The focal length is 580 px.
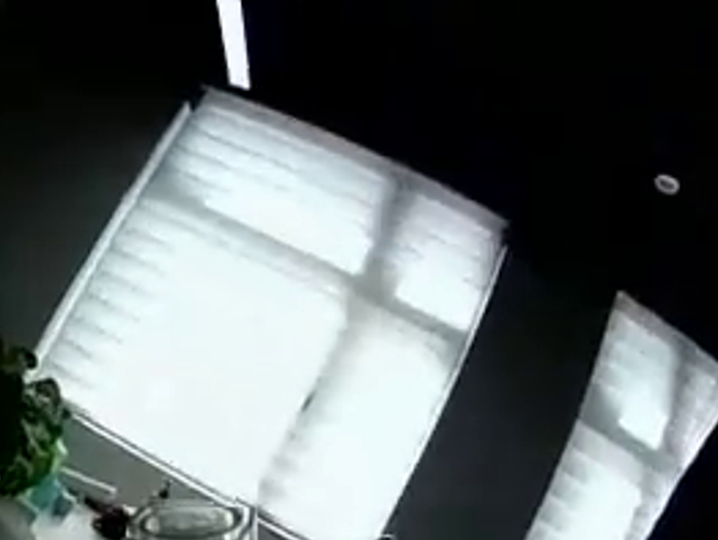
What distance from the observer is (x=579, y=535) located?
2505mm

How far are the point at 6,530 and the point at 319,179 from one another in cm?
227.2

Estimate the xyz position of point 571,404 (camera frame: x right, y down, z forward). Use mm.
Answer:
(1071, 590, 2662)

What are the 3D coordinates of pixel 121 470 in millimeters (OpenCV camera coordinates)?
(-1008, 862, 2239)

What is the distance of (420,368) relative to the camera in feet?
8.69

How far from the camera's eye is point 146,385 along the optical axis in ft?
7.98

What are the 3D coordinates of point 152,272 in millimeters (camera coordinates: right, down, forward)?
(-967, 2, 2607)

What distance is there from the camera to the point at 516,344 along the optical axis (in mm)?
2708

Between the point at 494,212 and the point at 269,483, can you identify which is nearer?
the point at 269,483

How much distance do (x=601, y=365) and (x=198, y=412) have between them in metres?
2.02

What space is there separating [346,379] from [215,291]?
28.60 inches

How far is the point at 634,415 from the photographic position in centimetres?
273.5

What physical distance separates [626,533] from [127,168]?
3.13 meters

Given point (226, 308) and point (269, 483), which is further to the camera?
point (226, 308)

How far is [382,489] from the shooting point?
2.45m

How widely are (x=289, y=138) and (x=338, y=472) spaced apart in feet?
5.43

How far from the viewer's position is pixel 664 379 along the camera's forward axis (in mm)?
2827

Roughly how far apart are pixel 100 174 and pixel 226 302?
3.039 feet

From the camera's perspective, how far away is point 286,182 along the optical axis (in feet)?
9.36

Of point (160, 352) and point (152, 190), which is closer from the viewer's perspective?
point (160, 352)

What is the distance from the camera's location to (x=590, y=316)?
2.82 metres
